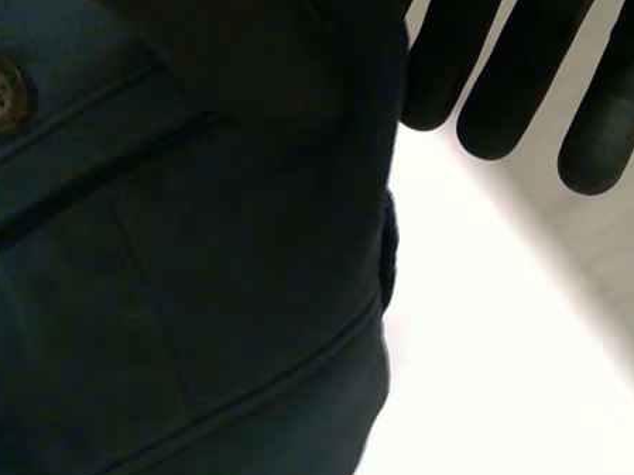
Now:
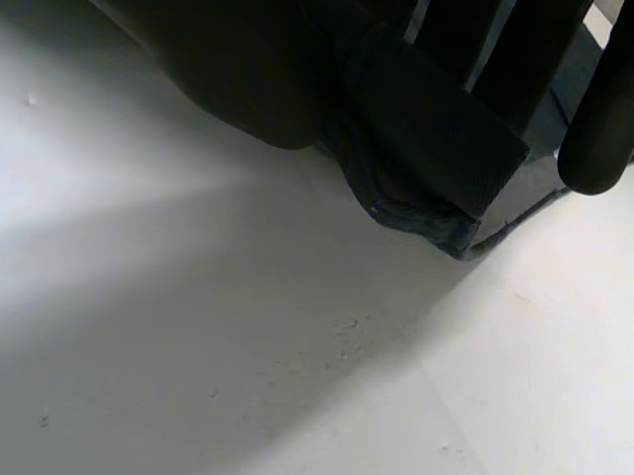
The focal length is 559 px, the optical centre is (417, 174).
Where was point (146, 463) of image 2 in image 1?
out of view
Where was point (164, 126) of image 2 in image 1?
out of view
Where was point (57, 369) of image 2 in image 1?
out of view
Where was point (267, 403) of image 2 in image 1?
out of view
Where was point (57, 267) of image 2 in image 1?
out of view
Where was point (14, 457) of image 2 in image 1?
out of view
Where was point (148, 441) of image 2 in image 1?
out of view
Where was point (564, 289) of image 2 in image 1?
out of view
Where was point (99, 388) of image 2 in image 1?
out of view
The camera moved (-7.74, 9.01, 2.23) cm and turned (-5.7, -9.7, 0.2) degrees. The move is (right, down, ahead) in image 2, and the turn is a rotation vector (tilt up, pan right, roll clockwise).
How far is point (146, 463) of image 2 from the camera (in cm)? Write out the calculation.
In image 1: out of view, so can't triangulate
Estimated depth ≈ 12.2 cm
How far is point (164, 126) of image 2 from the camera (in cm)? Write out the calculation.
In image 1: out of view, so can't triangulate
Estimated depth ≈ 18.1 cm
